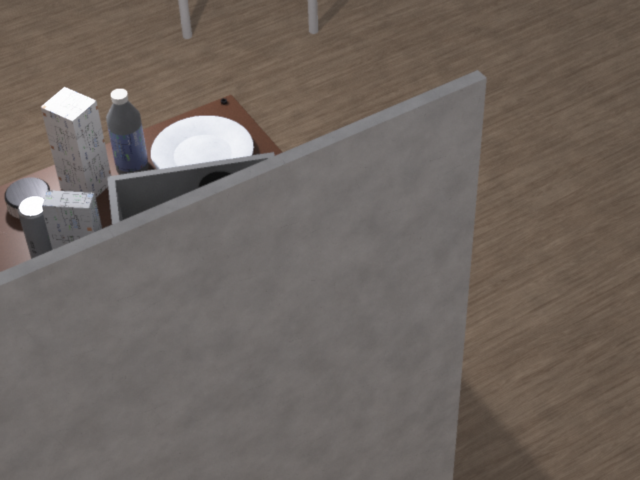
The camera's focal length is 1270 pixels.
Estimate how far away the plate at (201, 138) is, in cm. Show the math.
Real size ~ 18.7 cm
Edges: (152, 146), (247, 132)
Apparent size = sqrt((247 - 152)**2 + (146 - 132)**2) = 96 px
Depth = focal length * real size / apparent size = 1270 * 18.7 / 96 = 247.4 cm
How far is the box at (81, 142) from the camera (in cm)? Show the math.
Real size ~ 9.7 cm
Edges: (51, 148), (103, 138)
Apparent size = sqrt((103 - 51)**2 + (148 - 138)**2) = 53 px
Depth = focal length * real size / apparent size = 1270 * 9.7 / 53 = 232.4 cm
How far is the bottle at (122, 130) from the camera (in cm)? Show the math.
Real size ~ 6.1 cm
Edges: (109, 133), (142, 128)
Apparent size = sqrt((142 - 109)**2 + (133 - 128)**2) = 33 px
Depth = focal length * real size / apparent size = 1270 * 6.1 / 33 = 234.8 cm
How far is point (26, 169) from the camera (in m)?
3.420
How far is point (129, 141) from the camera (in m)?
2.359
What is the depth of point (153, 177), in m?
2.255
